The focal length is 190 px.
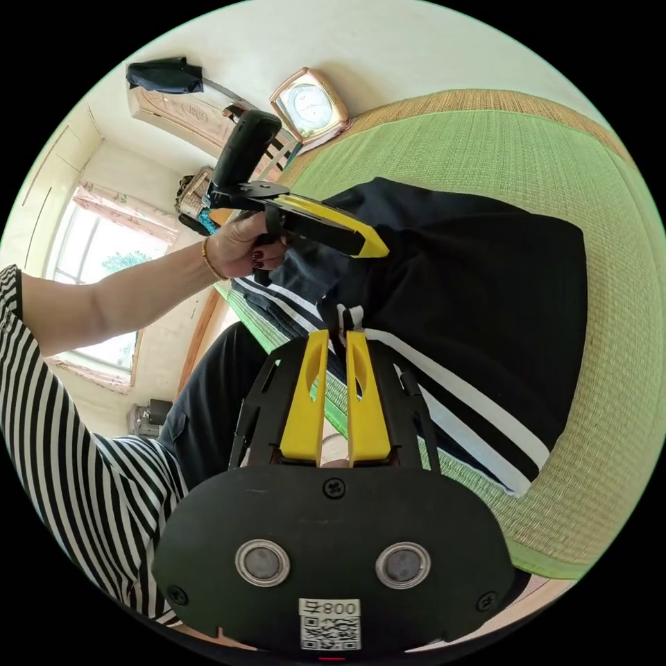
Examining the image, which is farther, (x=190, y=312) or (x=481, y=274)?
(x=190, y=312)

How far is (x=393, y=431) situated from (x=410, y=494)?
2.6 centimetres

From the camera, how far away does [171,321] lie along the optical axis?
2.622m

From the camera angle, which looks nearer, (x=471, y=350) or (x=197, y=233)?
(x=471, y=350)

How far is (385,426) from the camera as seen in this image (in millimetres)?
69

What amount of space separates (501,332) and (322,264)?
29.2cm

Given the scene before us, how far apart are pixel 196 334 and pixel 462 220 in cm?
390.7

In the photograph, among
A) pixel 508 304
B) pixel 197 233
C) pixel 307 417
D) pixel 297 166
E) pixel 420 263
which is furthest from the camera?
pixel 197 233

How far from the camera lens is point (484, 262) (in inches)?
6.49

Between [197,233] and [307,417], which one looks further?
[197,233]

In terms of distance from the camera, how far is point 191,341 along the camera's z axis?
302.2cm

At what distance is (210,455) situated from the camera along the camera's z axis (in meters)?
0.292

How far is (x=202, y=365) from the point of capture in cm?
40.8

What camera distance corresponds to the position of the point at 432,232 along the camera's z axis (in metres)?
0.210

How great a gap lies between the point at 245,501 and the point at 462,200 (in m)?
0.342

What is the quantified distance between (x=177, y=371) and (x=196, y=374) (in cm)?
376.8

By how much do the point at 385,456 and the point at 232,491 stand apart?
0.166 feet

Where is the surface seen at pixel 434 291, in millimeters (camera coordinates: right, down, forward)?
(107, -52, 194)

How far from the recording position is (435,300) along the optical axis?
19.1 centimetres

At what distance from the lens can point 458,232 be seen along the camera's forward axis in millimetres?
189

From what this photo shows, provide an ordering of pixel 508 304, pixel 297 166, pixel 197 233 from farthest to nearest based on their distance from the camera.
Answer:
pixel 197 233
pixel 297 166
pixel 508 304

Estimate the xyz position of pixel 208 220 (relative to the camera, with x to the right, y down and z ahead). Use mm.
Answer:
(-1694, -1557, 1972)

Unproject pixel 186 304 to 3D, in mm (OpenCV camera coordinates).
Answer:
(-2479, -572, 2633)
